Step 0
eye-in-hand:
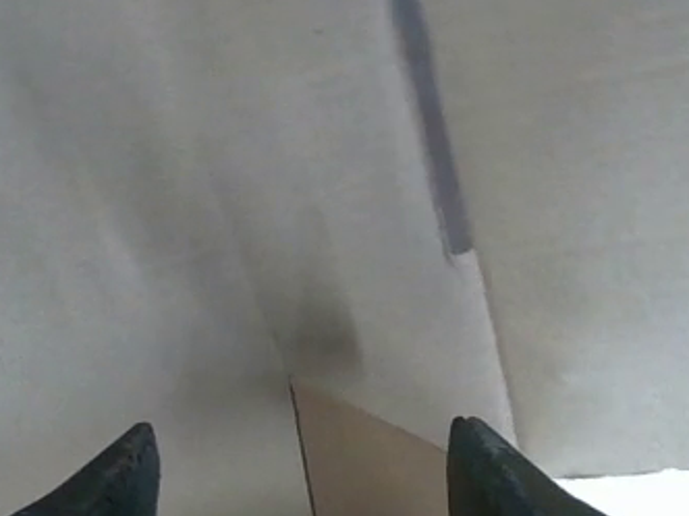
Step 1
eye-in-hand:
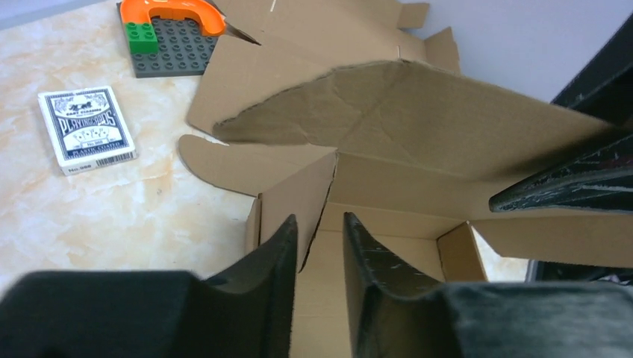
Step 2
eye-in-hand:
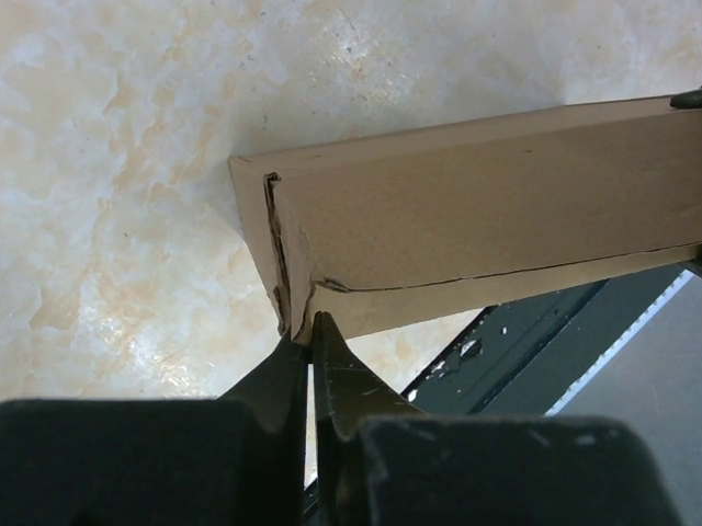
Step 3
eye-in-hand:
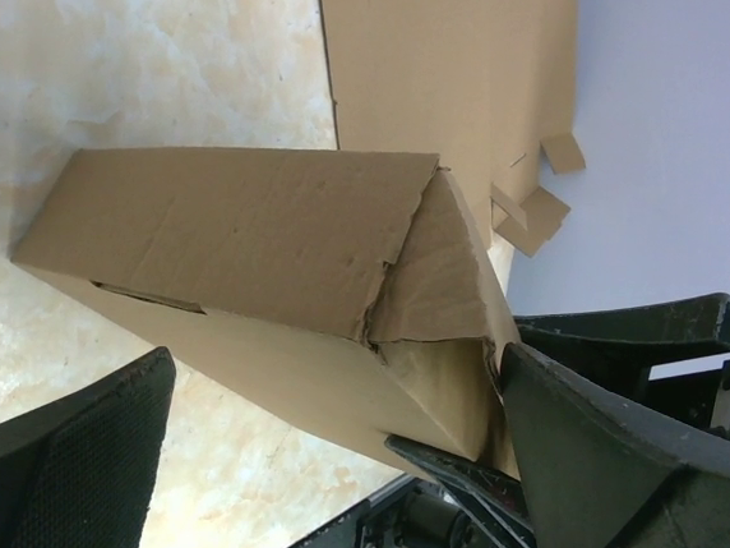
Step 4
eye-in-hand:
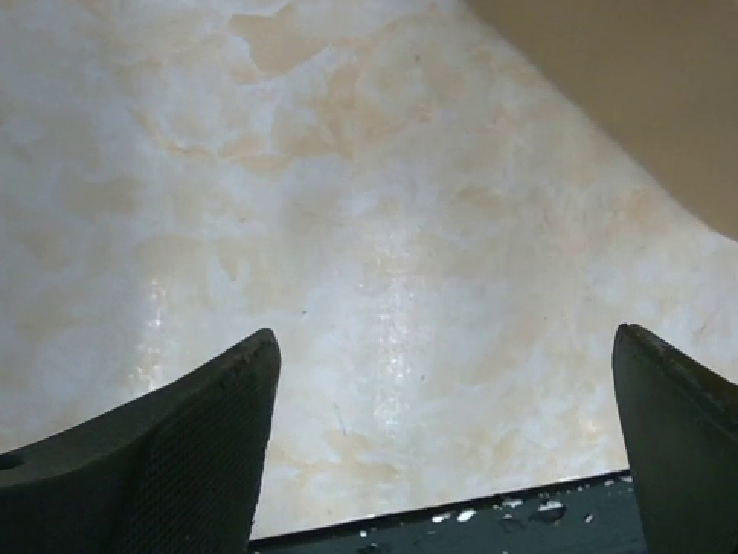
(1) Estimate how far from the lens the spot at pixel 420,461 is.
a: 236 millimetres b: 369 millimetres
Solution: b
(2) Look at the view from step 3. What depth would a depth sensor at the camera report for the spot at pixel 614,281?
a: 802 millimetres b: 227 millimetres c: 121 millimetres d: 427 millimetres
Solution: a
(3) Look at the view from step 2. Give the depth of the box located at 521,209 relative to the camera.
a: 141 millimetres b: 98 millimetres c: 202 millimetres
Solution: a
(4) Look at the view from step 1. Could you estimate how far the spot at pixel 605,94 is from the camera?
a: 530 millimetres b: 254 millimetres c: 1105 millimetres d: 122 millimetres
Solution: d
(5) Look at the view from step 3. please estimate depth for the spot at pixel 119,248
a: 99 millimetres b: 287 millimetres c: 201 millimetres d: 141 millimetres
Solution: c
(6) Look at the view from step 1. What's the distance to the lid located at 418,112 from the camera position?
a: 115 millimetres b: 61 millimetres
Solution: a
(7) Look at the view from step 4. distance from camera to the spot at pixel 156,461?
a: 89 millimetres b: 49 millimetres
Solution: a
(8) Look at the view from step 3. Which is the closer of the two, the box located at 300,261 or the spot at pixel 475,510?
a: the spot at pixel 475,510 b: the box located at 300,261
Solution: b
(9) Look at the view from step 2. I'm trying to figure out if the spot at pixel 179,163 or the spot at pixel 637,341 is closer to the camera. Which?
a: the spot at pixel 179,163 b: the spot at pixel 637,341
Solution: a
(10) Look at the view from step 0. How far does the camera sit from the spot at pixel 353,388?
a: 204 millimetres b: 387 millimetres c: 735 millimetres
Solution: a
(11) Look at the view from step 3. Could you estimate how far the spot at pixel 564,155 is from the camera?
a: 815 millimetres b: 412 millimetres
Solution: a
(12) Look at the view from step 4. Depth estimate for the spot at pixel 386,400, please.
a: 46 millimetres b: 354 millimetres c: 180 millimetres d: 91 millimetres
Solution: b
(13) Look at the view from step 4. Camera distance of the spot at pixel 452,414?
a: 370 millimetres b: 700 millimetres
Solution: a
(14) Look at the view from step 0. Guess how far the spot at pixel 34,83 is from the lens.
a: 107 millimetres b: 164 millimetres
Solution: b
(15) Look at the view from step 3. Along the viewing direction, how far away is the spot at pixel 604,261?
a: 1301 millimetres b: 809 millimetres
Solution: b
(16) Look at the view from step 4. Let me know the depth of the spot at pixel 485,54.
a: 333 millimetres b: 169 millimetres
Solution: a
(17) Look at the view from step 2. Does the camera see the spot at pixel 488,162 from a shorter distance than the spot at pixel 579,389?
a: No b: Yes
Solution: b
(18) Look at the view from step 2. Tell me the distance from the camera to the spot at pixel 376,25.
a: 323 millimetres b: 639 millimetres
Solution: a
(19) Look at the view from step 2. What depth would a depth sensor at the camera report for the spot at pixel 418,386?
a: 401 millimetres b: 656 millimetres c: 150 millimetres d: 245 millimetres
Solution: a
